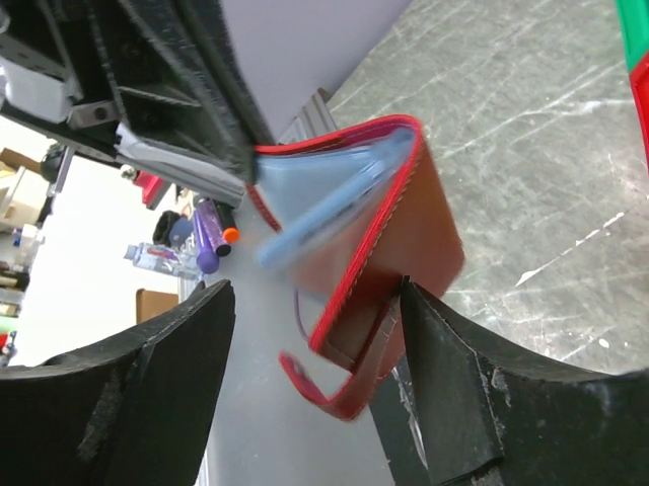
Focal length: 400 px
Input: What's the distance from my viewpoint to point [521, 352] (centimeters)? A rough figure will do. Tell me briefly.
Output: From where the picture was taken, point [521, 352] is about 8cm away.
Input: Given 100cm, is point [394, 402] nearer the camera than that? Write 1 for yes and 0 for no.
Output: 1
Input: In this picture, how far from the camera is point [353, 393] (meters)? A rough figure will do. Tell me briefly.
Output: Relative to the camera, point [353, 393] sits at a depth of 0.14m.
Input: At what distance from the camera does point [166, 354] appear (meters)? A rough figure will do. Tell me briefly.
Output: In this image, the depth of point [166, 354] is roughly 0.09m.
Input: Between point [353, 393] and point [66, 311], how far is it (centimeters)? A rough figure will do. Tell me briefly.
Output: A straight line from point [66, 311] to point [353, 393] would be 261cm long.
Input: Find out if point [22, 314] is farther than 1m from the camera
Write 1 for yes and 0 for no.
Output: 1
